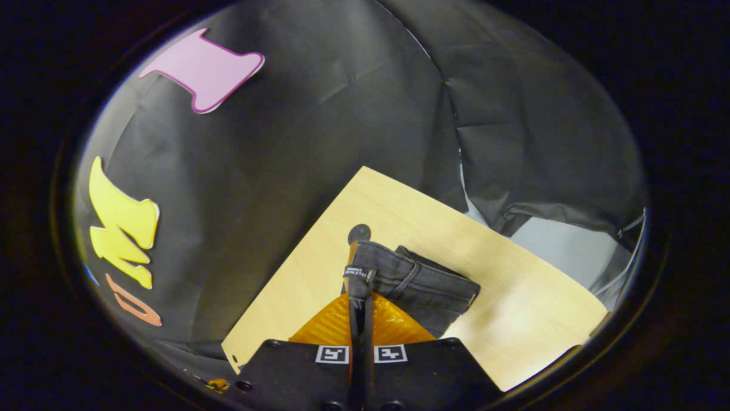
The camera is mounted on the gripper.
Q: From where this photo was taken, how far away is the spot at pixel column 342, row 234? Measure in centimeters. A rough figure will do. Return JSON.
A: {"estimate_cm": 42}
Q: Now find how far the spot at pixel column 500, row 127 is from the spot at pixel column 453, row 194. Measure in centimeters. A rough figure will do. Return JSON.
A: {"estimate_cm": 47}
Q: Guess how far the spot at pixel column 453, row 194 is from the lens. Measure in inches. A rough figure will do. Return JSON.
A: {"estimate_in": 35}
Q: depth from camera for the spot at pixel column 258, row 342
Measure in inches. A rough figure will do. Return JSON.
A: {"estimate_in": 15}
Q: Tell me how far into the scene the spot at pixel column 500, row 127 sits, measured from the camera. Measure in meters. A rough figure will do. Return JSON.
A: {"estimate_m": 0.49}
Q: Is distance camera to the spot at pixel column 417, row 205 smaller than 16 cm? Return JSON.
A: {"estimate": false}
